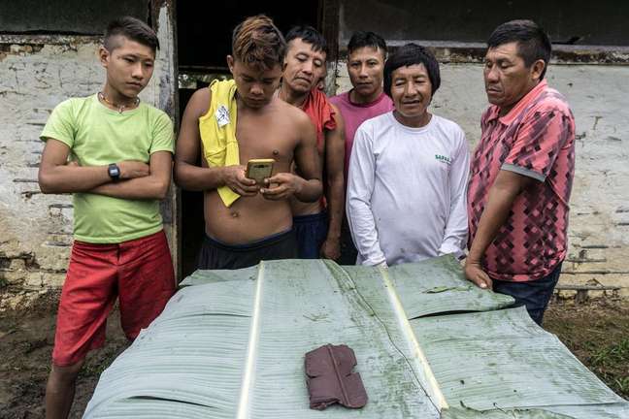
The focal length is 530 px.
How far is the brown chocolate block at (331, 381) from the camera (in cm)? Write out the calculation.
Edges: (327, 344), (327, 408)
True size ≈ 15.7 cm
Size in pixels = 408 − 344 = 64 px
Distance from the camera = focal length × true size / size in pixels = 530 × 15.7 / 64 = 130.0 cm
